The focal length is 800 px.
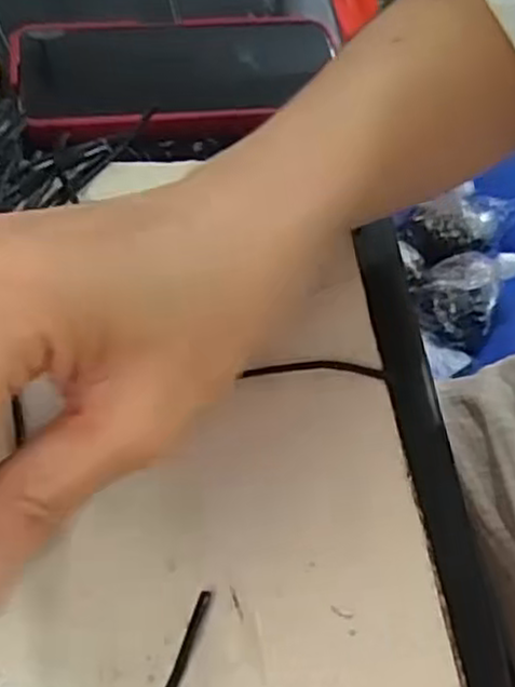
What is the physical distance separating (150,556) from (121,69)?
0.963 ft

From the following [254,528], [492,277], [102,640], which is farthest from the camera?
[492,277]

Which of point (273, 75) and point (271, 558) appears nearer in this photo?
point (271, 558)

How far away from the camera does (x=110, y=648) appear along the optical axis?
0.714 ft

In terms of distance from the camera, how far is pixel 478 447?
39.0 centimetres

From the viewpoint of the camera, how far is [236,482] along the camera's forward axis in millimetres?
248

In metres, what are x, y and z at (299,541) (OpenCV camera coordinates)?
(0.013, 0.058, 0.240)

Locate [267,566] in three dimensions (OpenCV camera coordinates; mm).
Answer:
(3, 64, 235)

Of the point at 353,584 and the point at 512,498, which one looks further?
the point at 512,498

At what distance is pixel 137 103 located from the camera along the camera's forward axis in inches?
18.14

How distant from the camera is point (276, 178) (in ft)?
0.697

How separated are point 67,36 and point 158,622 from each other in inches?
11.89

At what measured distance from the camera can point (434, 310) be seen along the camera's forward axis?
45.82 inches

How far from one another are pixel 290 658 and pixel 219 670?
0.063 ft

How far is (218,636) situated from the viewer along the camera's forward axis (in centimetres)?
22.2

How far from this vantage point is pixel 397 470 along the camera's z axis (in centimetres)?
25.6

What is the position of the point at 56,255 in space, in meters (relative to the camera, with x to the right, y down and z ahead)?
(-0.043, -0.019, 0.173)

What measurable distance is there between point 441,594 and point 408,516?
0.080 ft

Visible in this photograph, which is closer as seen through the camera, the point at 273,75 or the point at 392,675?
the point at 392,675

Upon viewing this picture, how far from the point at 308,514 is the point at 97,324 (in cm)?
10.5

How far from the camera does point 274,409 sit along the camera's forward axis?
262mm

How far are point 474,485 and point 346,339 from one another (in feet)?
0.418

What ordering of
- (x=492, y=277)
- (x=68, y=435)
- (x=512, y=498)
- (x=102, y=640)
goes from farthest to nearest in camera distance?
(x=492, y=277) → (x=512, y=498) → (x=102, y=640) → (x=68, y=435)
